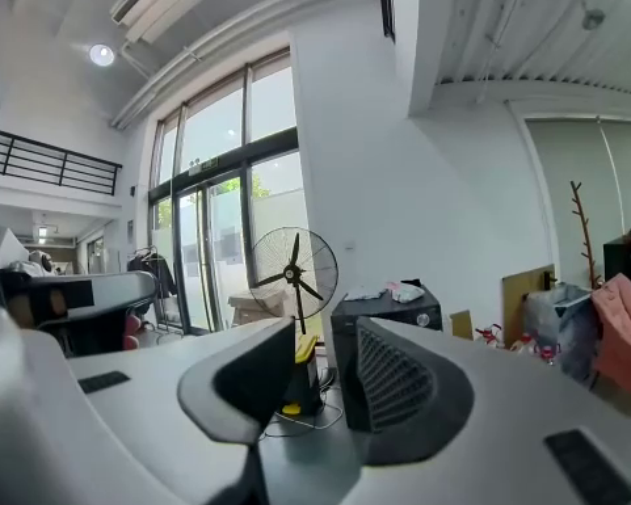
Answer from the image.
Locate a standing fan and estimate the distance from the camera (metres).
(293,269), 1.88 metres
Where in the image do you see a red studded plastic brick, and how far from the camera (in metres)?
No red studded plastic brick in view, so I can't say.
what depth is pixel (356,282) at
About 2.06 metres.
